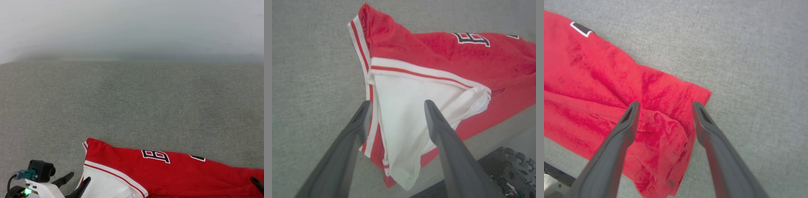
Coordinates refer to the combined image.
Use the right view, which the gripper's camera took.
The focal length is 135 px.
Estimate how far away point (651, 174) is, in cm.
13.4
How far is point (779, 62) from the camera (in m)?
0.149
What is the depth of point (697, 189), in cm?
13.6
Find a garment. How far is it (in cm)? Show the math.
Location: (571, 82)
Opposite edges: (558, 143), (609, 42)
Size in pixels = sqrt((609 - 558)**2 + (143 - 42)**2) = 113 px
Real size ~ 12.9 cm
Distance = focal length * real size / size in pixels = 135 * 12.9 / 113 = 15.4 cm
